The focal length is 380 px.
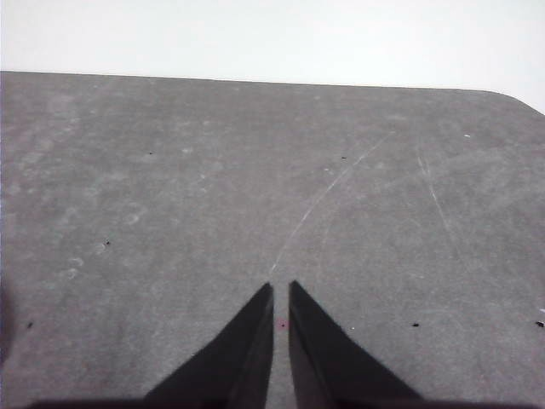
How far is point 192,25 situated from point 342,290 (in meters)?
0.53

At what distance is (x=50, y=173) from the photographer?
0.39m

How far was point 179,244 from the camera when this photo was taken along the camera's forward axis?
1.036 feet

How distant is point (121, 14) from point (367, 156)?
17.88 inches

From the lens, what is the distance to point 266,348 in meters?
0.10

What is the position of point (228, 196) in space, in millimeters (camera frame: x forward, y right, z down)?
(379, -50, -7)

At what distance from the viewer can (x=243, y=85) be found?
0.67 meters

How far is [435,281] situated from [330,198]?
0.425 feet

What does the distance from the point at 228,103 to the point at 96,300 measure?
0.40 metres

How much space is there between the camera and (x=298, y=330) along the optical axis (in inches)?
3.69

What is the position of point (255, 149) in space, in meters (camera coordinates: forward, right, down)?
(0.468, -0.030, -0.066)

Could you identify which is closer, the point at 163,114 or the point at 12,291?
the point at 12,291

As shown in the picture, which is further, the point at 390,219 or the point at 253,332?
the point at 390,219

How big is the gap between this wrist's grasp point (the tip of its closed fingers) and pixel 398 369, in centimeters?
15.1

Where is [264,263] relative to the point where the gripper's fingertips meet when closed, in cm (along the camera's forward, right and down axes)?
(18.0, -1.3, 1.8)

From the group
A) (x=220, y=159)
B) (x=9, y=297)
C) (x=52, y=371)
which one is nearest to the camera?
(x=52, y=371)

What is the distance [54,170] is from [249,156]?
203 millimetres

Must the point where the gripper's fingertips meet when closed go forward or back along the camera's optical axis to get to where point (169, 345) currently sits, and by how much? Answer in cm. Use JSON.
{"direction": "forward", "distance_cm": 11.4}

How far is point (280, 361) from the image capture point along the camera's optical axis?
0.770 ft

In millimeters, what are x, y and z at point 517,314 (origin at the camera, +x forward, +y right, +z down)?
(279, 172, 81)

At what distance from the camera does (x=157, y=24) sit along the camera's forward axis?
62.3 cm

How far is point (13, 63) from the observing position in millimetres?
639

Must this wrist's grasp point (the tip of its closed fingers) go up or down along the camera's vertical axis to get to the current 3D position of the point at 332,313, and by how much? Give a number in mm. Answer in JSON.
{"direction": "down", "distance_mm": 47}

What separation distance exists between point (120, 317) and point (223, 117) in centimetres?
35.3

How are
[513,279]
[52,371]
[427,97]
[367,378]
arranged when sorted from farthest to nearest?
[427,97]
[513,279]
[52,371]
[367,378]

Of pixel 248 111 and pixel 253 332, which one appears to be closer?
pixel 253 332

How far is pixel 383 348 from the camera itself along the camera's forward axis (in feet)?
0.81
